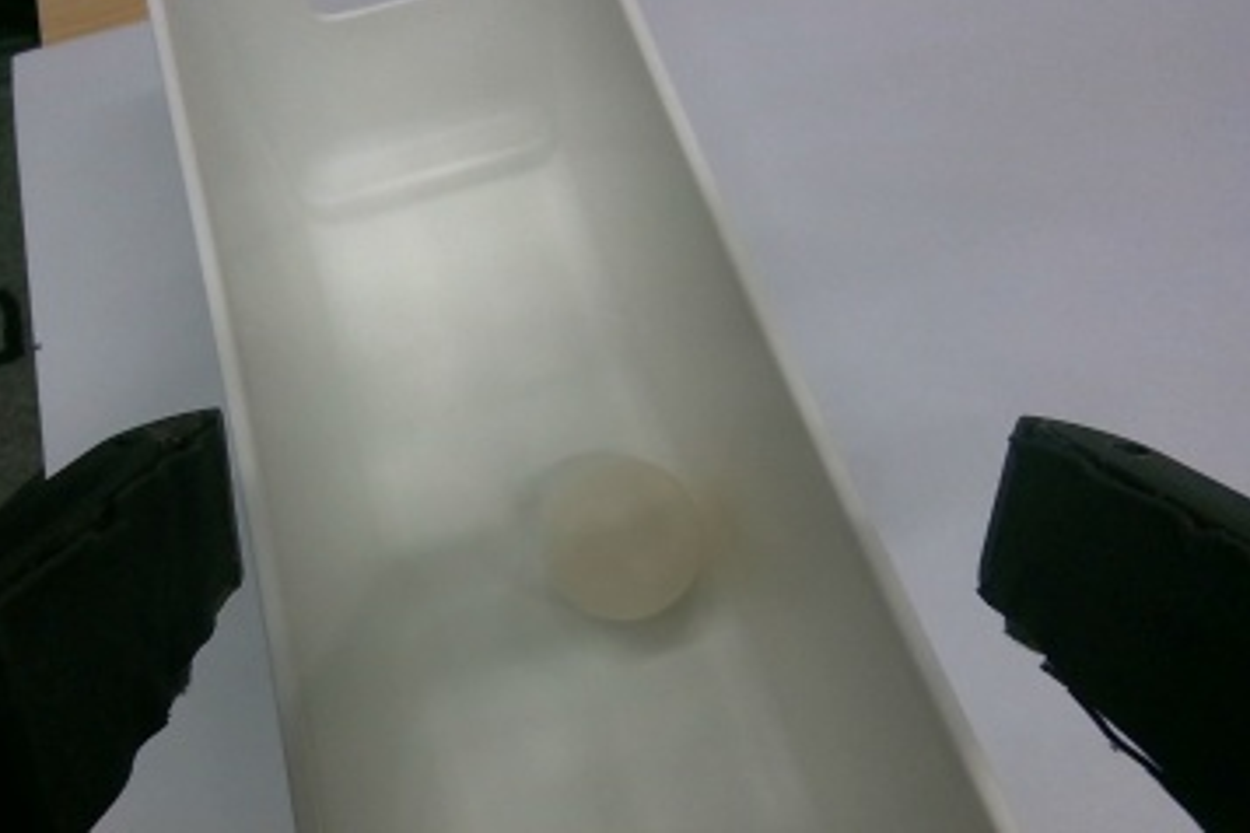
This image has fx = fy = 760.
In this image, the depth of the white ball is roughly 21.1 cm.
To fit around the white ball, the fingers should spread 4.2 cm.
